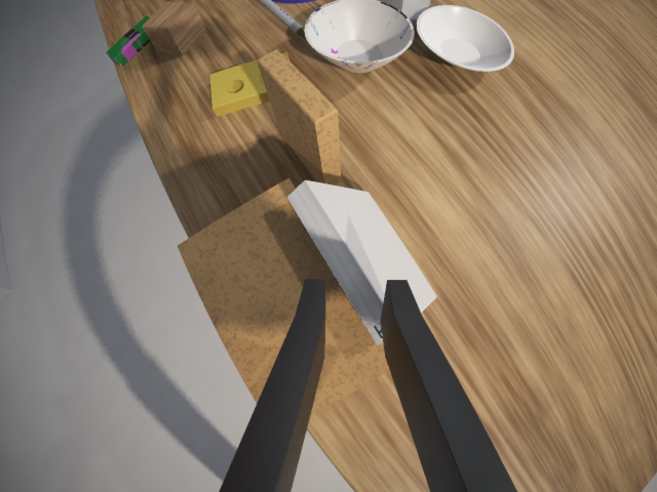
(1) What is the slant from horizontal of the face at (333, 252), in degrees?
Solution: 32
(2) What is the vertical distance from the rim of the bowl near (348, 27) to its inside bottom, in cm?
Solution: 3.0
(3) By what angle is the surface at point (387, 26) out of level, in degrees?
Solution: 56
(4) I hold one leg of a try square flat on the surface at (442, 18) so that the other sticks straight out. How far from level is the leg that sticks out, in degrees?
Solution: 46
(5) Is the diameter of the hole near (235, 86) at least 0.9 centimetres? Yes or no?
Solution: yes
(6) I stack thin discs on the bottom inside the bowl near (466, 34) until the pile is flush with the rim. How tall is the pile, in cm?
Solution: 2.1
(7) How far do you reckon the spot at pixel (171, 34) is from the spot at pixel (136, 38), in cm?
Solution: 6.5
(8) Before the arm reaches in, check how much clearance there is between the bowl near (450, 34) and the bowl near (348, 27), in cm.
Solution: 1.2
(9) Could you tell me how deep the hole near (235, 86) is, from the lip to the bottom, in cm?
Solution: 0.7
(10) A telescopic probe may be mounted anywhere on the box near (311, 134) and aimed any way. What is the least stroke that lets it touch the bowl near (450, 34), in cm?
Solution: 11.7
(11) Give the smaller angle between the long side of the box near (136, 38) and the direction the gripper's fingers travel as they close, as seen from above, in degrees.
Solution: 53
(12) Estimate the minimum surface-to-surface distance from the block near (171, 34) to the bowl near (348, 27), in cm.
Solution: 11.6
